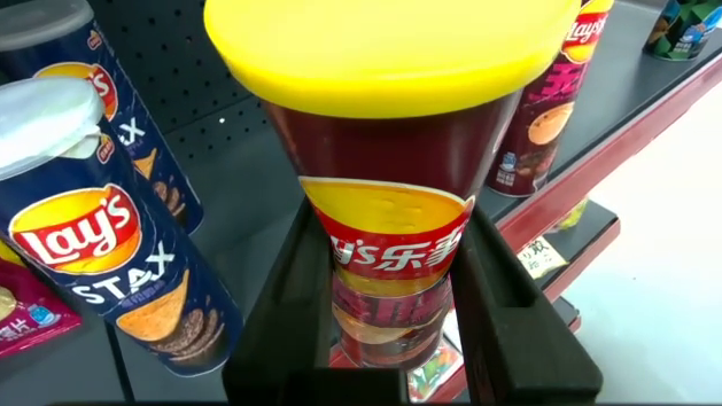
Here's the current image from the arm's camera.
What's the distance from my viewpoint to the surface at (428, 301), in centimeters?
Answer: The surface at (428, 301) sits about 11 cm away.
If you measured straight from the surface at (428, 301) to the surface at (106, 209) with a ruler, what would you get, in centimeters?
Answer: Straight line: 14 cm.
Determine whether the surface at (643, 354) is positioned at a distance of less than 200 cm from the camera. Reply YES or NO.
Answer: YES
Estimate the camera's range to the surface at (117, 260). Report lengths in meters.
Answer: About 0.18 m from the camera.
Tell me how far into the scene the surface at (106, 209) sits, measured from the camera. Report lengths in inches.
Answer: The surface at (106, 209) sits about 6 in away.
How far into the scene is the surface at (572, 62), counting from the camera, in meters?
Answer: Maybe 0.27 m.
